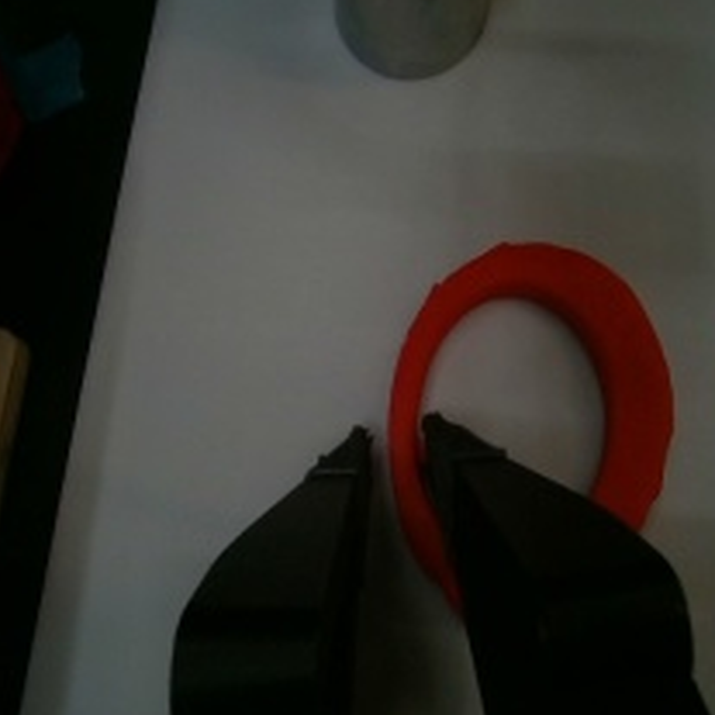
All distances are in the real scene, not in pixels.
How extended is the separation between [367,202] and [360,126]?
21 millimetres

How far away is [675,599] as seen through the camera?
0.070 m

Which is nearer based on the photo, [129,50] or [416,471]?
[416,471]

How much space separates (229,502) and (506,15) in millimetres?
150

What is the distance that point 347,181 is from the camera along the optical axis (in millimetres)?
173

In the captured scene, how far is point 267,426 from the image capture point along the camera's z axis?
0.513 ft

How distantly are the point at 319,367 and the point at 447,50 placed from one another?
0.289 ft

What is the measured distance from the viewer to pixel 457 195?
16.8 centimetres

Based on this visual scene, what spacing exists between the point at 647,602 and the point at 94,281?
16.2 cm

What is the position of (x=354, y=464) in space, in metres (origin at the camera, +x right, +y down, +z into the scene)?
(-0.001, 0.018, 0.124)

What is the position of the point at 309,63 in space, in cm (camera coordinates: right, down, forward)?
(-1.6, -7.5, 18.5)

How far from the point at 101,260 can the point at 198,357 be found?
0.041 meters

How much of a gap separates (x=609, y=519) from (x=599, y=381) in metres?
0.068

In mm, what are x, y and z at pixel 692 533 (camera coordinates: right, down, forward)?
(88, 35, 136)

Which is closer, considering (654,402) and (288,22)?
(654,402)

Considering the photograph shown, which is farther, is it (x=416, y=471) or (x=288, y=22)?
(x=288, y=22)

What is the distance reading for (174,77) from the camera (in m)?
0.188

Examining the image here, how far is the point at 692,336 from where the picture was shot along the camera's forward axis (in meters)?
0.149

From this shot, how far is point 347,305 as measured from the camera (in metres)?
0.163

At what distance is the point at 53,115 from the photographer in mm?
186

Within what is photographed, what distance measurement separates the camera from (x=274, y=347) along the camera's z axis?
0.531 feet
